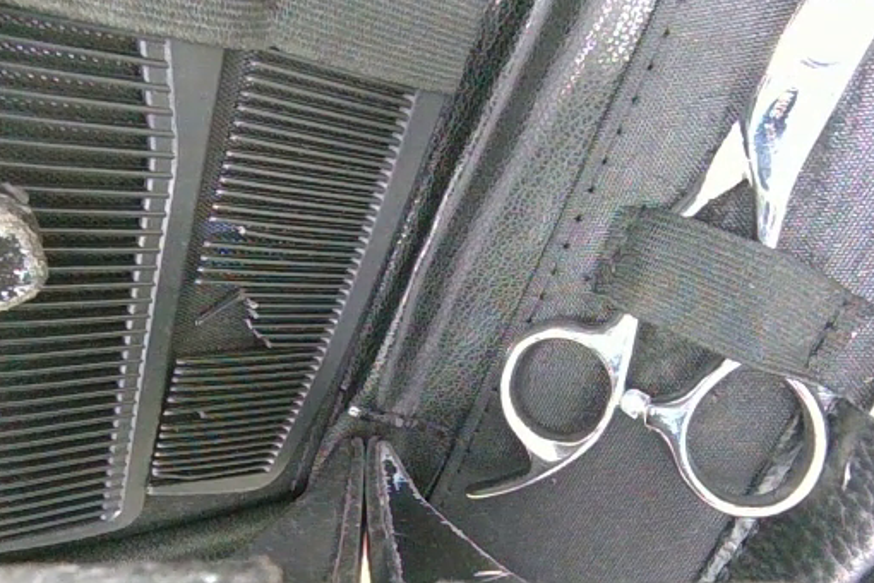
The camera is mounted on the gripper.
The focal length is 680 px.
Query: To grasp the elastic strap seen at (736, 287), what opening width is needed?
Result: 0.021 meters
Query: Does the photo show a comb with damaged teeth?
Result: Yes, one of the combs has broken or bent teeth.
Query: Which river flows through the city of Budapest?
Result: The Danube flows through Budapest.
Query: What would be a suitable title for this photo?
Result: Hairdressing Tools in a Black Case
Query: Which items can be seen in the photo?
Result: The photo shows two dark combs, a pair of silver scissors, elastic bands and a black fabric case.
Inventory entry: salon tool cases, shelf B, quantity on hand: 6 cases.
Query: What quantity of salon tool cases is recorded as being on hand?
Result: The recorded quantity on hand is 6 cases.
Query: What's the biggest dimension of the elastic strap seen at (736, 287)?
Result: 0.044 meters
